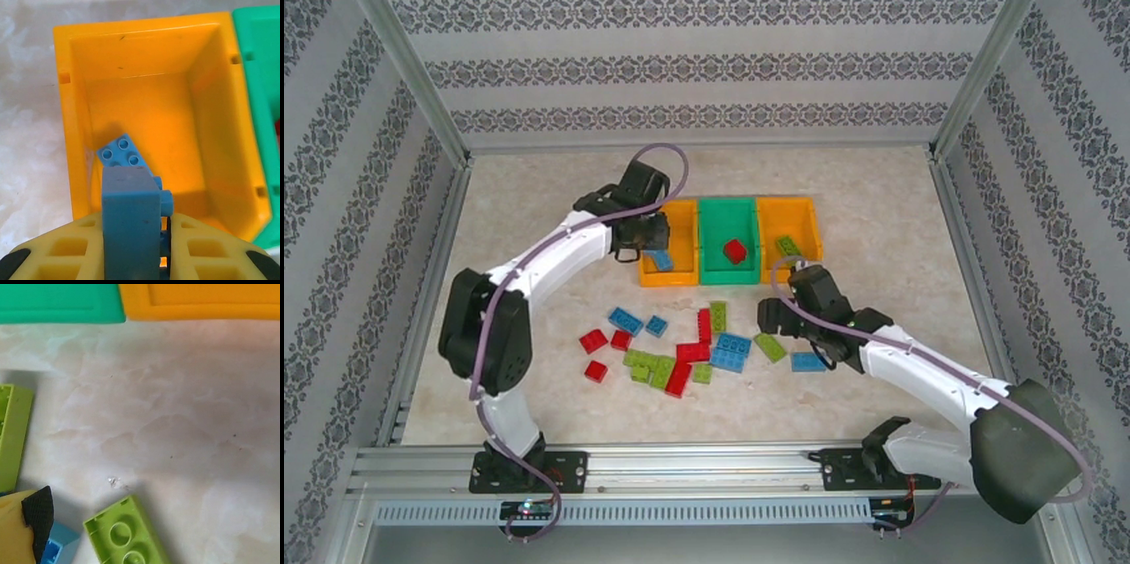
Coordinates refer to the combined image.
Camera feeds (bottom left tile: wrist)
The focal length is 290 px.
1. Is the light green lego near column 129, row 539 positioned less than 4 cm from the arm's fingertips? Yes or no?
No
